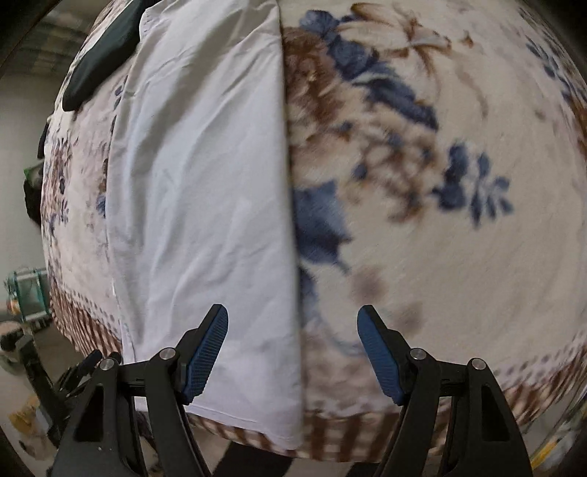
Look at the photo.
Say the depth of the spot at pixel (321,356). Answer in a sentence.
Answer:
I'd estimate 13.9 cm.
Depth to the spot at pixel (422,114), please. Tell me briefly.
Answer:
10.1 cm, roughly.
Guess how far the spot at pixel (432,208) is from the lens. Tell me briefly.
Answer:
Approximately 10.9 cm.
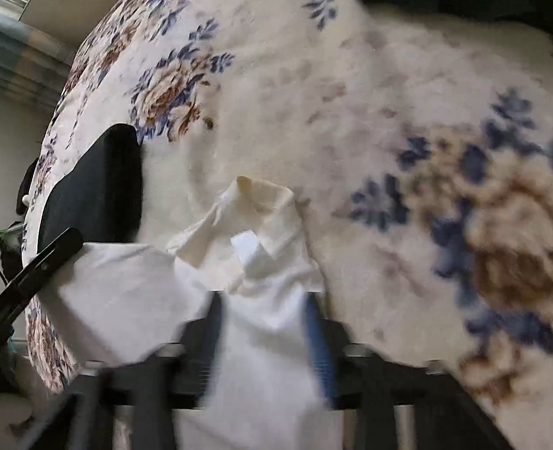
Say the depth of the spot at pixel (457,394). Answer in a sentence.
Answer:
I'd estimate 5.1 cm.
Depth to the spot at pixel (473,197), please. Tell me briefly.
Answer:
11.7 cm, roughly.
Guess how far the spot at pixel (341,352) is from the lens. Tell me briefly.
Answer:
Approximately 7.8 cm.
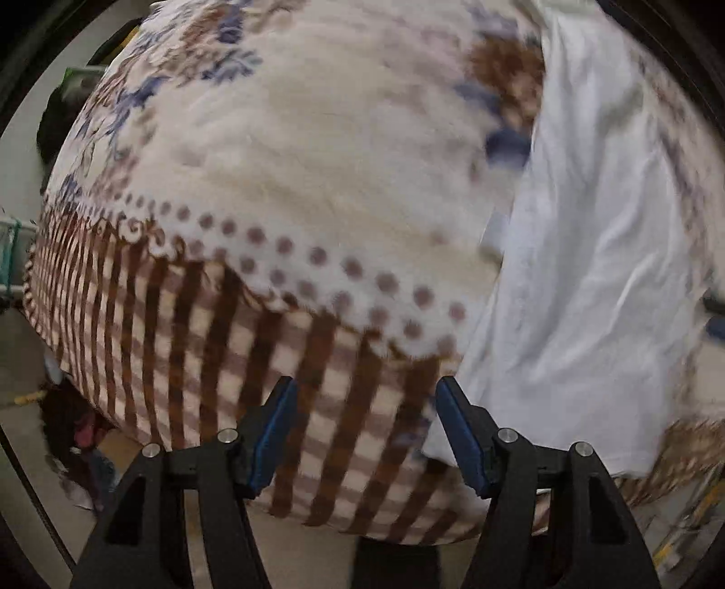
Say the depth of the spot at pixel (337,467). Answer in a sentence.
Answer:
I'd estimate 14.7 cm.
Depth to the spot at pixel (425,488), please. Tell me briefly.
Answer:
14.4 cm, roughly.
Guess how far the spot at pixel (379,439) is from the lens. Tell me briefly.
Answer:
Approximately 14.6 cm.
